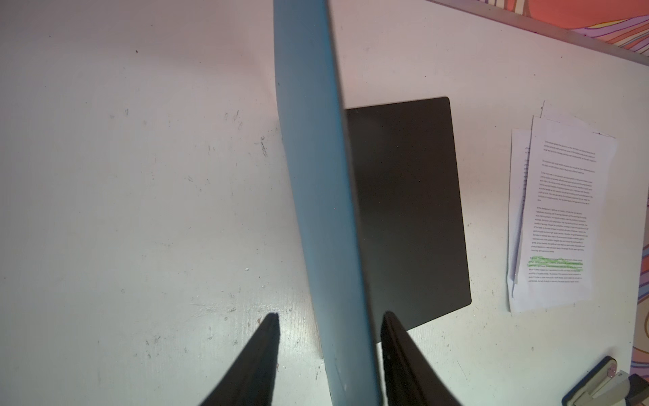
**Looking at this photo, is the files at [558, 211] farther from the camera than point [189, 312]? (yes/no)**
Yes

**Looking at this photo, is point [585, 350] farther from the camera than point [534, 49]? (yes/no)**
Yes

**Looking at this photo, is point [188, 259] farther from the camera than point [517, 288]? (yes/no)**
No

**I want to know how far point [563, 91] is from the camera. Answer in millimetres. No need to be exact.**
401 mm

**Point [517, 288] and the files at [558, 211]: distance in millimetres? No need to be exact.**
156 mm

**how far is it point [534, 49] to point [585, 350]
Answer in millimetres. No need to be exact.**
551 mm

**Work out how far point [572, 17] is from the camera's viewpoint. Answer in millimetres. No need to be exact.**
394 mm

